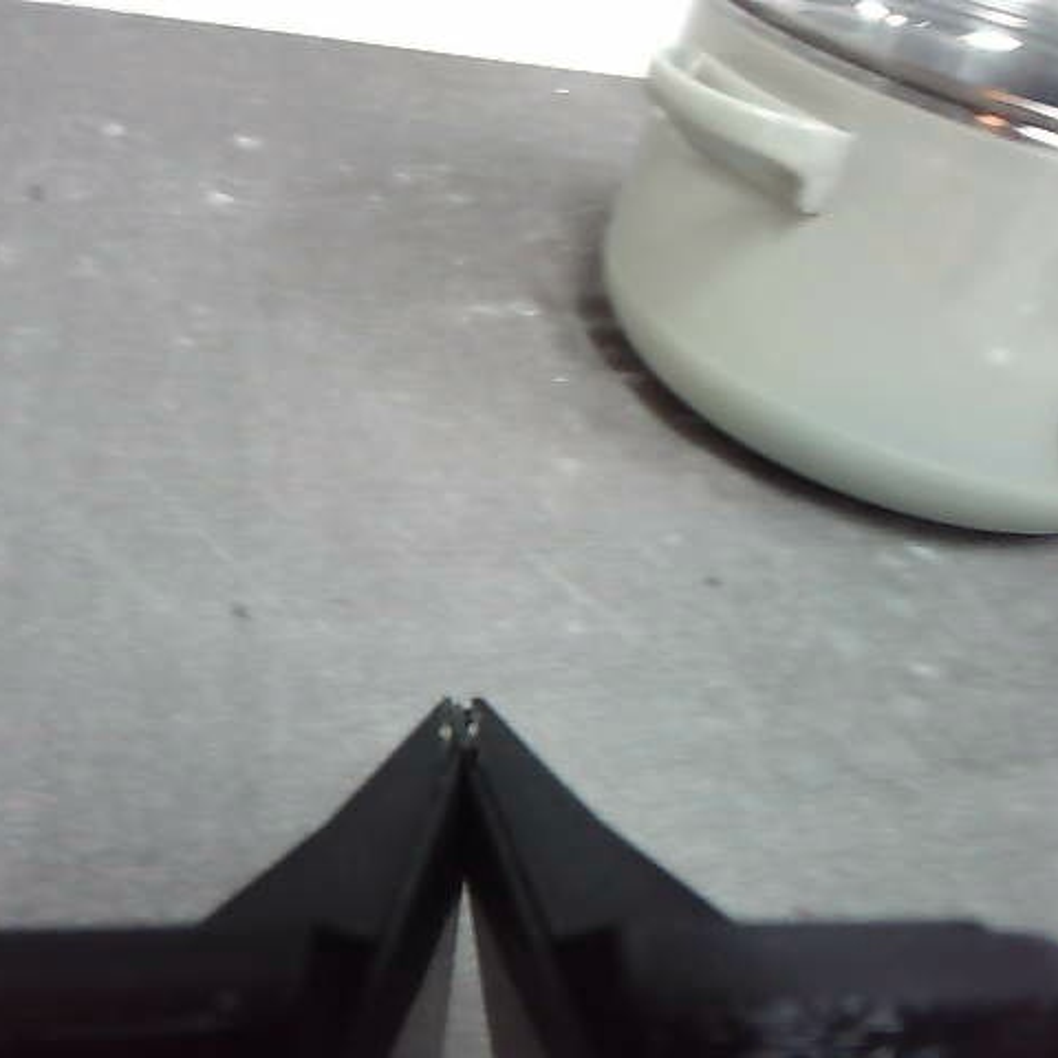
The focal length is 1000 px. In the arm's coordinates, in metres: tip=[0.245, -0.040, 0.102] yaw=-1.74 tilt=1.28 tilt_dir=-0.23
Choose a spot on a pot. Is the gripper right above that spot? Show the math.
Pot: pixel (887, 289)
Going straight down, the gripper lands: below the image
Offset right in the image ≈ 0.127 m
Offset up in the image ≈ 0.187 m
Image right, in the arm's axes = (cos(yaw), sin(yaw)) = (cos(-1.74), sin(-1.74)) = (-0.168, -0.986)
Image up, in the arm's axes = (-sin(yaw), cos(yaw)) = (0.986, -0.168)
Move = offset right · image right + offset up · image up = 0.127 · (-0.168, -0.986) + 0.187 · (0.986, -0.168) = (0.163, -0.157) m
Goal = tip + move = (0.245, -0.040) + (0.163, -0.157) = (0.408, -0.197) m
Length of the move = √(0.163² + (-0.157)²) = 0.226 m
Lined up (within 0.02 m)? 0.226 ≥ 0.02, so no
